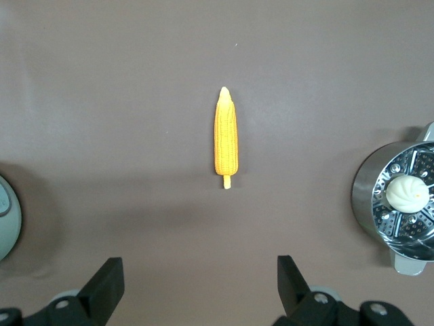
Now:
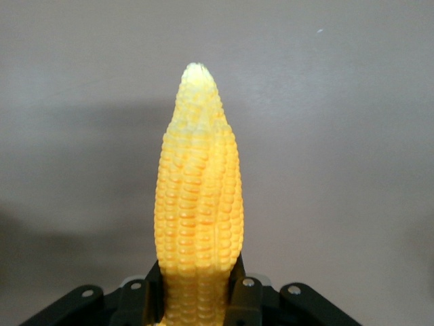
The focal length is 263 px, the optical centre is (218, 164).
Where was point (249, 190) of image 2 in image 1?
[201, 146]
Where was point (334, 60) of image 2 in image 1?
[248, 58]
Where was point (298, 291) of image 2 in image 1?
on the gripper
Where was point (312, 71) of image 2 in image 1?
[235, 66]
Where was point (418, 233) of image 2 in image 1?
[324, 173]
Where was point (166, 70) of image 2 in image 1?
[143, 70]
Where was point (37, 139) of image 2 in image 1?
[62, 118]
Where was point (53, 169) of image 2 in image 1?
[71, 138]
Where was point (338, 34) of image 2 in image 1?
[248, 42]
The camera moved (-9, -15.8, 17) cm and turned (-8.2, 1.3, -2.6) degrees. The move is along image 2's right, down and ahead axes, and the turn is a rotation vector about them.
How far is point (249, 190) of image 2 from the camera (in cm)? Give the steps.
Match in image 1: (201, 146)
Lens distortion: small
Corrected for the turn = (201, 146) rotated by (8.2, -1.3, 2.6) degrees = (196, 107)
Parallax in y = 107 - 190 = -83 px
Pixels from centre = 107 - 164 = -57 px
Depth = (focal length × move down - pixels from centre × move ahead) / parallax = (263 × (-15.8) - (-57) × 17) / (-83) = (-4155.4 - (-969)) / (-83) = -3186.4 / (-83) = 38.4 cm
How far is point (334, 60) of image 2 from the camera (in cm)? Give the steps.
Match in image 1: (248, 58)
Lens distortion: small
Corrected for the turn = (248, 58) rotated by (8.2, -1.3, 2.6) degrees = (250, 13)
Parallax in x = 250 - 334 = -84 px
Pixels from centre = 250 - 218 = 32 px
Depth = (focal length × move right - pixels from centre × move ahead) / parallax = (263 × (-9) - 32 × 17) / (-84) = (-2367 - 544) / (-84) = -2911 / (-84) = 34.7 cm
